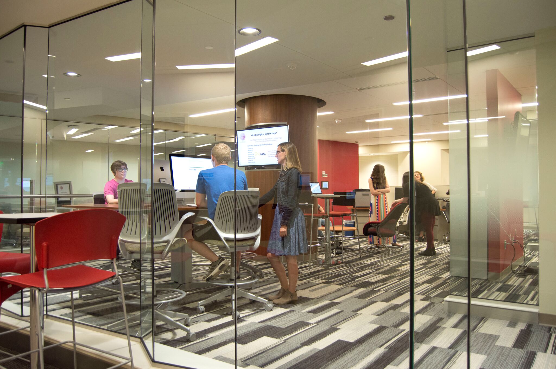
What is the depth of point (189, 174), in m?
2.586
